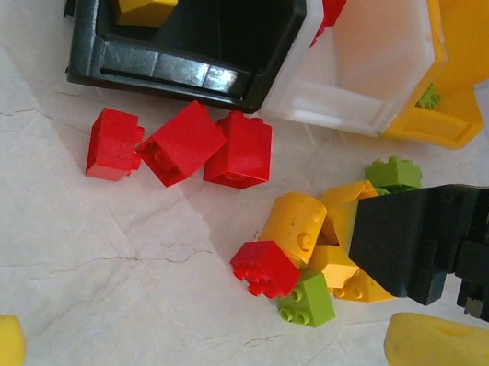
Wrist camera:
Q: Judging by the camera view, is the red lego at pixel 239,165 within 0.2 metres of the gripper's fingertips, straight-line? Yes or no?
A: Yes.
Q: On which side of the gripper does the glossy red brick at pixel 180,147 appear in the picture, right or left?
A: Left.
